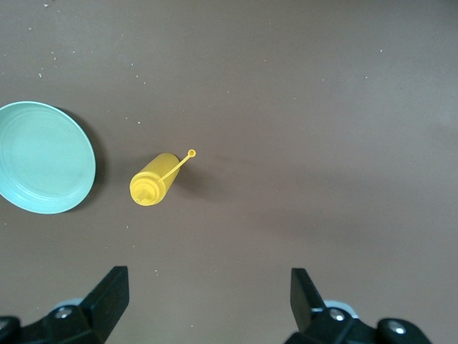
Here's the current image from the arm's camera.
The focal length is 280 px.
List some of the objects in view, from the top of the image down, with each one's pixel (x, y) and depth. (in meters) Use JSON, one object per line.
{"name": "turquoise plate", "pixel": [48, 165], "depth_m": 0.499}
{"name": "yellow squeeze bottle", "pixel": [149, 187], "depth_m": 0.356}

